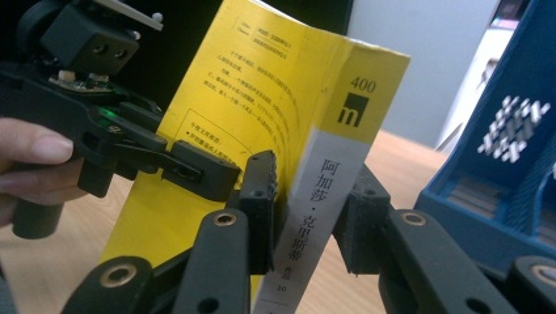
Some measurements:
The distance between the lens and the surface at (512, 84) is 38.4 cm.
The distance between the lens and the surface at (154, 182) is 16.8 cm.
The distance between the lens and the surface at (527, 69) is 37.0 cm.
The distance between the lens and the surface at (422, 170) is 46.9 cm.
The distance between the lens and the surface at (306, 262) is 8.6 cm.
The distance between the lens and the surface at (405, 127) is 186.8 cm.
The photo places the surface at (202, 192) at a depth of 15.7 cm.
From the surface at (154, 182) to the surface at (202, 192) it is 3.4 cm.
